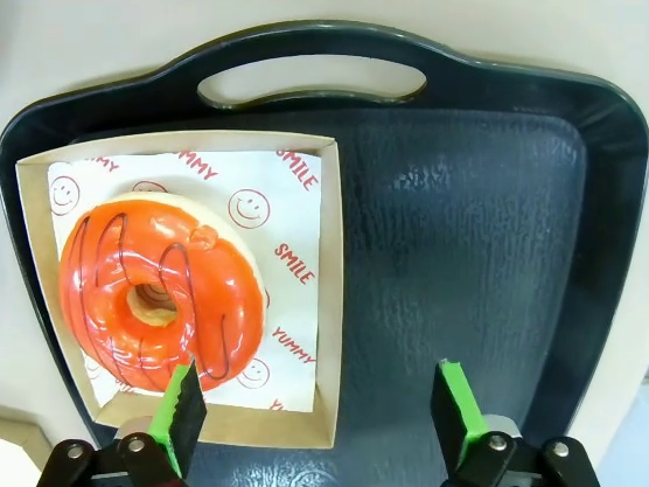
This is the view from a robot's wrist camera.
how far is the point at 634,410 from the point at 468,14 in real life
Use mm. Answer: 1882
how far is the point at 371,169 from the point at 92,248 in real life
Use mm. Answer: 116
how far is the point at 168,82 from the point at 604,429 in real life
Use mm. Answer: 348
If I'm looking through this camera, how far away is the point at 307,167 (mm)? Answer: 164
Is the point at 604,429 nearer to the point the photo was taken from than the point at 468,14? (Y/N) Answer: N
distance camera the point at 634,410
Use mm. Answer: 1332
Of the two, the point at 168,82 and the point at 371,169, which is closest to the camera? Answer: point at 168,82
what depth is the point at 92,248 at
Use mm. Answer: 148
